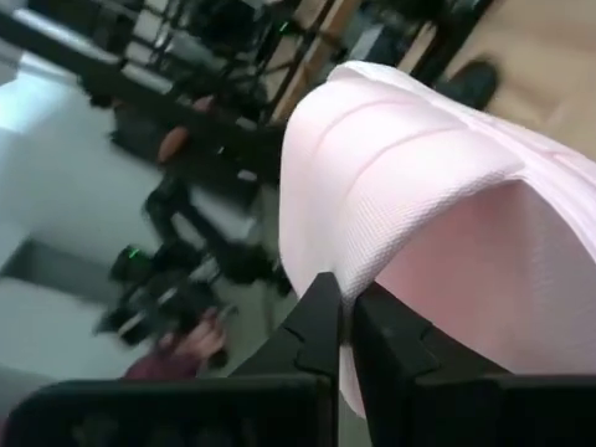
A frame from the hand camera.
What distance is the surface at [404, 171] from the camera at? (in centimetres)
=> Roughly 10.5 centimetres
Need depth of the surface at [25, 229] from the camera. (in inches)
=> Roughly 167.5 inches
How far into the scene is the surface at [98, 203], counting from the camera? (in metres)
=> Roughly 4.202 metres
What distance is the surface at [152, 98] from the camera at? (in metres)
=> Roughly 0.676 metres
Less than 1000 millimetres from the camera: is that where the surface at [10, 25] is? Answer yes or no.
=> Yes
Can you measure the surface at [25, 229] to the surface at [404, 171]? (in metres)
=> Roughly 5.022 metres
